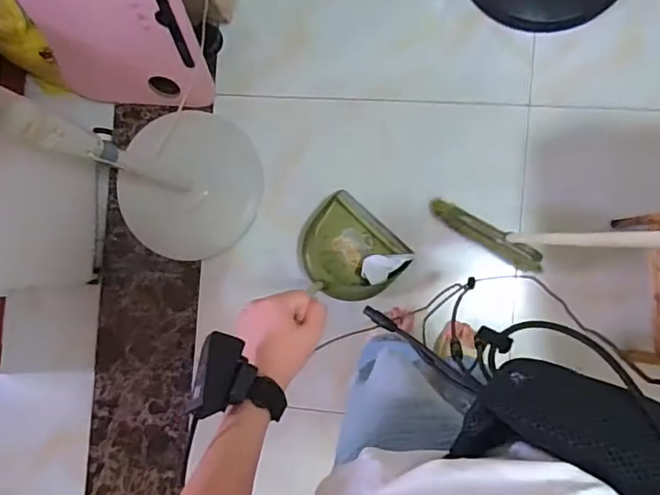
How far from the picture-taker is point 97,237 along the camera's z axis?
1.428 metres

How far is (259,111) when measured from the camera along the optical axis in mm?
1356

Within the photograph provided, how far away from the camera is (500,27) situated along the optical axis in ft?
4.463

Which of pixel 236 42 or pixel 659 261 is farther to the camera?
pixel 236 42

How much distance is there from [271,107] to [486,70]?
0.550 meters

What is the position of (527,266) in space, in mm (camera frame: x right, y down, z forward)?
(457, 46, 1244)

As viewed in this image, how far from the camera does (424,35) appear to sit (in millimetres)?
1431

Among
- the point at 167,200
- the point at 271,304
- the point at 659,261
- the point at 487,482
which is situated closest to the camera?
the point at 487,482

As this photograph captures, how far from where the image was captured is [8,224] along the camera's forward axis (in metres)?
1.219

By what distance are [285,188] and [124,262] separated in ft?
1.521

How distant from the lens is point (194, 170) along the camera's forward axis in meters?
1.322

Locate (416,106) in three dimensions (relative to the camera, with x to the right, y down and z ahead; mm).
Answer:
(221, -363, 1385)

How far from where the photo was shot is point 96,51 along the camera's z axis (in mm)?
1242

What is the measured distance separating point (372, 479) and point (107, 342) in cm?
116.6

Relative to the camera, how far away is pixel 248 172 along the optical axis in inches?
53.43

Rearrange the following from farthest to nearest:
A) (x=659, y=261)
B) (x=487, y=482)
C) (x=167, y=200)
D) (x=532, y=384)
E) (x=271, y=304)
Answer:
(x=167, y=200) > (x=659, y=261) > (x=271, y=304) > (x=532, y=384) > (x=487, y=482)

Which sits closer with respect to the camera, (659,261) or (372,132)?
(659,261)

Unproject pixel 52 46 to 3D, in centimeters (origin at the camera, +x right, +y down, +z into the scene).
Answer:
(-65.6, -47.2, 123.8)

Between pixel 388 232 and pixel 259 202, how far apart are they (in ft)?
1.123

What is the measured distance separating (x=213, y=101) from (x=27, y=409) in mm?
1162

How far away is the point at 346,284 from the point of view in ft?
4.292

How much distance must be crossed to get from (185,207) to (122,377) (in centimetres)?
49.2

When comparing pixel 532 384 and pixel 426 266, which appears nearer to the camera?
pixel 532 384
